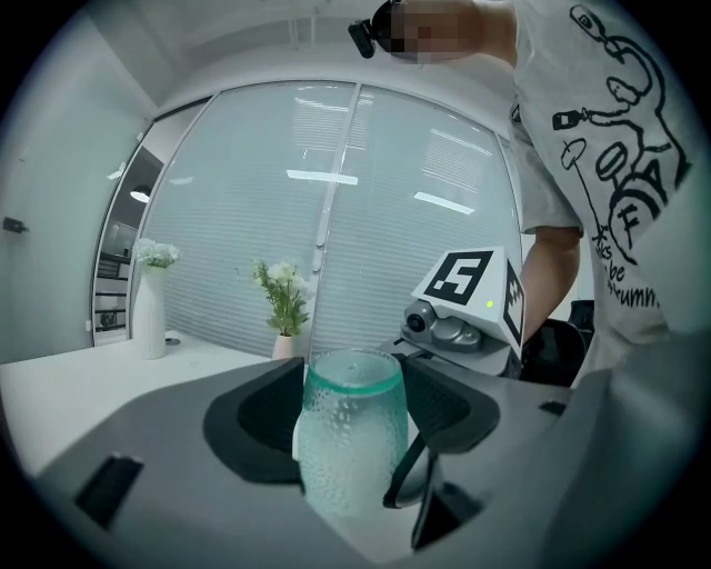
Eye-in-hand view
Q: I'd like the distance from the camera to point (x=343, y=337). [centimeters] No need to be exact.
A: 61
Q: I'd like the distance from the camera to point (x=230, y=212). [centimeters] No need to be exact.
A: 60
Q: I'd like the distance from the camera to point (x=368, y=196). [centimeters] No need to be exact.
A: 66
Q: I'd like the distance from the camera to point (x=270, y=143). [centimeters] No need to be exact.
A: 65
